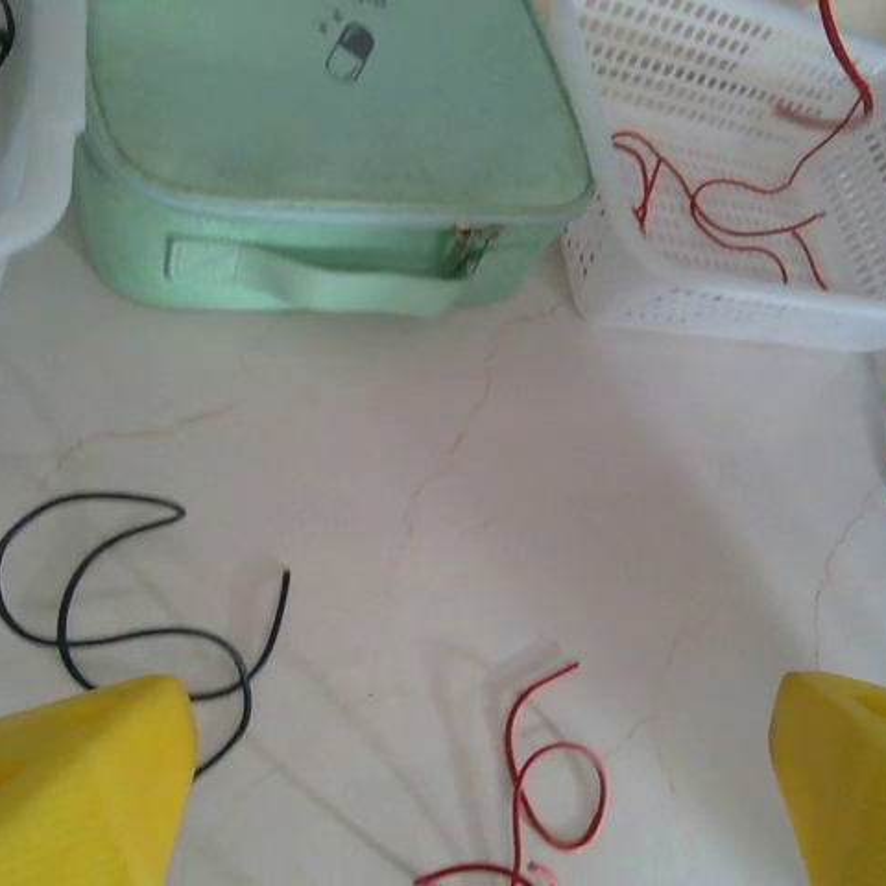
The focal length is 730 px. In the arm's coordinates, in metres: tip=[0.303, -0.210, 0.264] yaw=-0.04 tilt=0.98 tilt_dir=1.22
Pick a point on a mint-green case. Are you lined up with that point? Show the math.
Mint-green case: at (314, 155)
Going straight down, the gripper lands at: (233, 776)
Error right in the picture ~ -0.011 m, ignoring height (the point only appears right of the landing spot because of the viewpoint)
Error up in the picture ~ 0.252 m
Picture right, in the arm's axes = (cos(yaw), sin(yaw)) = (cos(-0.04), sin(-0.04)) = (0.999, -0.040)
Picture up, in the arm's axes = (-sin(yaw), cos(yaw)) = (0.040, 0.999)
Move = error right * picture right + error up * picture up = -0.011 * (0.999, -0.040) + 0.252 * (0.040, 0.999) = (-0.001, 0.252) m
New position = tip + move = (0.303, -0.210) + (-0.001, 0.252) = (0.302, 0.042) m
Length of the move = sqrt((-0.001)**2 + 0.252**2) = 0.252 m
Lined up (within 0.02 m)? 0.252 >= 0.02, so no
